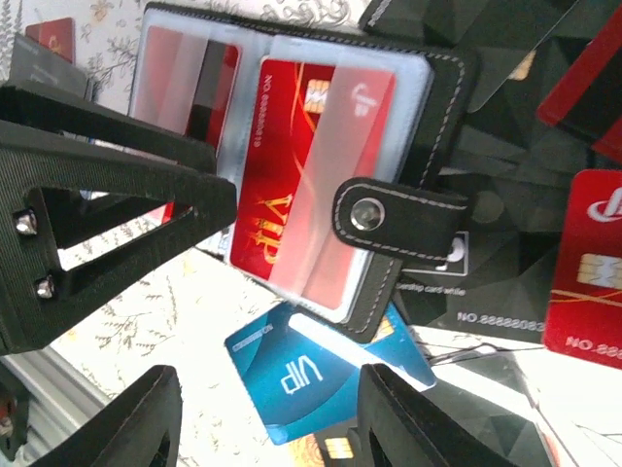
Q: Which is horizontally closer to the right edge of the image, the large blue VIP card @ column 296, row 360 or the red VIP card @ column 611, row 311?
A: the red VIP card
Q: In a nearest-first ordering of the red VIP card @ column 611, row 311 and the large blue VIP card @ column 296, row 360 by distance from the camera, would placing the large blue VIP card @ column 296, row 360 second be correct or wrong?
A: correct
Q: Between the red VIP card @ column 611, row 311 and the large blue VIP card @ column 296, row 360, which would max() with key set to pixel x return, the red VIP card @ column 611, row 311 or the large blue VIP card @ column 296, row 360?
A: the red VIP card
Q: In a depth image where larger numbers mean farther from the camera, which would have the larger value, the large blue VIP card @ column 296, row 360 or the red VIP card @ column 611, row 311?
A: the large blue VIP card
Q: To make the centring error on the card holder @ column 451, row 63 worse, should the camera be rotated right or left?
A: left
